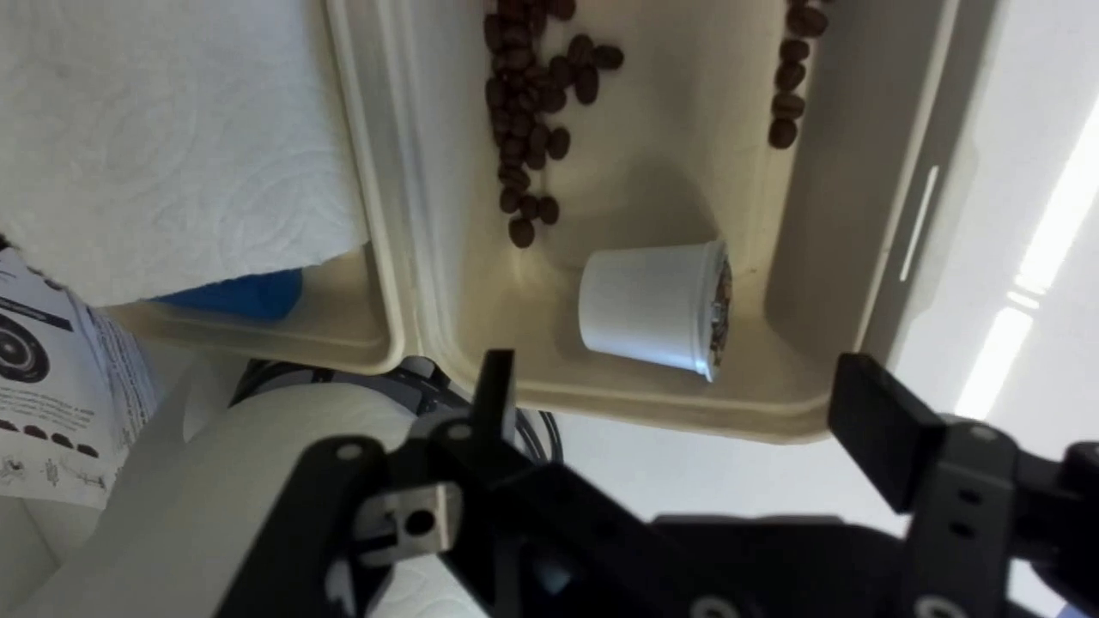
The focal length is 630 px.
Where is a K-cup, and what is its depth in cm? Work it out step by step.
Position in the image: (642, 305)
Opposite edges: (580, 297), (728, 312)
Size in the image = √((728 - 580)² + (312 - 297)²) = 149 px
Physical size ≈ 5.0 cm
Distance = focal length × physical size / size in the image = 630 × 5.0 / 149 = 21.1 cm
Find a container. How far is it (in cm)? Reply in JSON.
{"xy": [677, 419], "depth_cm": 22.1}
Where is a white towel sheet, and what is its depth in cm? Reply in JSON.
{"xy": [163, 145], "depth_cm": 17.3}
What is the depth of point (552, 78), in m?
0.21
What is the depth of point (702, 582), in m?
0.07
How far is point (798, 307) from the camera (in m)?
0.23
